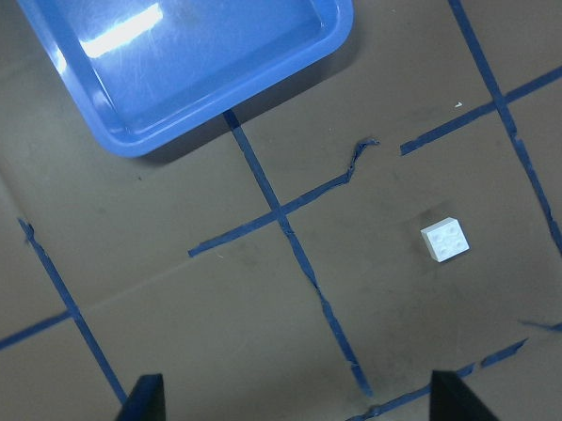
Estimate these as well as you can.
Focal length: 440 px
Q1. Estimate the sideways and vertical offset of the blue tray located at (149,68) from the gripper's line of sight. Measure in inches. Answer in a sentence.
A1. I'd say 4.9 in to the left and 7.1 in up.

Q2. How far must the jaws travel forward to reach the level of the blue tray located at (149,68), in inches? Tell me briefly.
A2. 11.4 in.

